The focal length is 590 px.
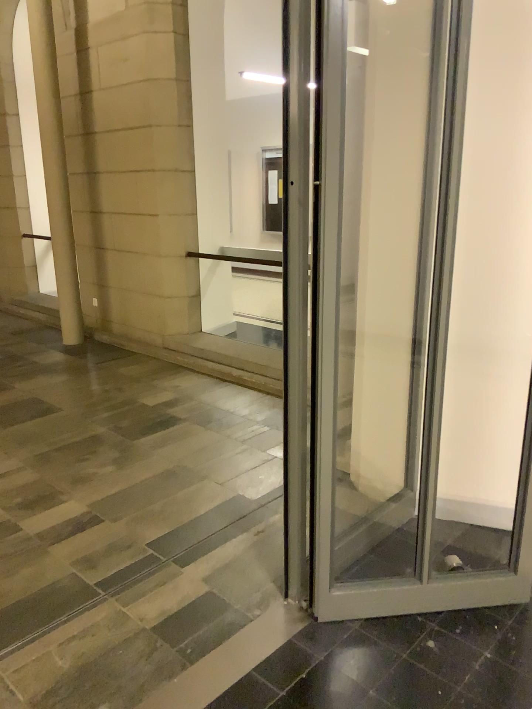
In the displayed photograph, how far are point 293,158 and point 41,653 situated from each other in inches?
73.3

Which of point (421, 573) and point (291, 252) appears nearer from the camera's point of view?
point (291, 252)

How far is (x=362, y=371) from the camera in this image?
1979 mm

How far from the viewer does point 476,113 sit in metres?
2.04

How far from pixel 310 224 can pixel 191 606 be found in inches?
58.8

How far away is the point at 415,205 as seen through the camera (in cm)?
180

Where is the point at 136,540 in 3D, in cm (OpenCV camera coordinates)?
(-59, 88, 267)

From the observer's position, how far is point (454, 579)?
2.22m

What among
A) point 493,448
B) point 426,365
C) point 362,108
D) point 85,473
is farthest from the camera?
point 85,473

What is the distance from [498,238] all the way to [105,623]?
1.96 m

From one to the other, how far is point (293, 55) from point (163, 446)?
2.52m

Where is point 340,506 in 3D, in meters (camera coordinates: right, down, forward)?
(0.27, 0.58, 2.12)

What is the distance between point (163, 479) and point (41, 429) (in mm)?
1177

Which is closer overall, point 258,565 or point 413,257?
point 413,257

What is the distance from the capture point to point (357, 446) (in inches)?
80.5

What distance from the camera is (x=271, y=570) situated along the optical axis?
2445mm

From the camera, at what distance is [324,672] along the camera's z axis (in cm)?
193

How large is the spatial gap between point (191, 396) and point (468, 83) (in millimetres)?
3070

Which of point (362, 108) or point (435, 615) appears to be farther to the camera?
point (362, 108)

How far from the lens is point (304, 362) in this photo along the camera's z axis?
197cm

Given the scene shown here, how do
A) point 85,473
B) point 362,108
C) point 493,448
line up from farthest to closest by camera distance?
point 85,473 → point 362,108 → point 493,448

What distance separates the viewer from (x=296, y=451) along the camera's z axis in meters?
2.05

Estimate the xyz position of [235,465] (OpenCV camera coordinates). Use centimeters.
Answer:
(-17, 68, 338)
